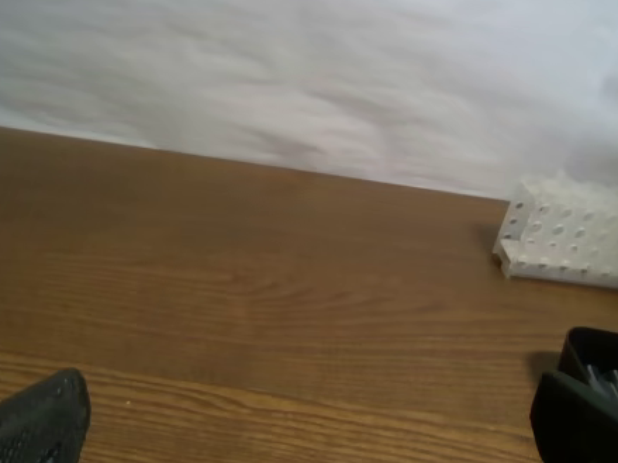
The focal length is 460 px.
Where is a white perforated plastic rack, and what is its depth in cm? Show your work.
Pixel: (590, 234)
Opposite edges: (601, 286), (613, 187)
Span in pixels = √((613 − 601)² + (286 − 187)²) = 100 px
Real span ≈ 10.1 cm
Distance = focal length × real span / span in pixels = 460 × 10.1 / 100 = 46.5 cm
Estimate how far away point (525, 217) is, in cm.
44.5
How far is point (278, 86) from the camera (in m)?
0.572
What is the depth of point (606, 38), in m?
0.516
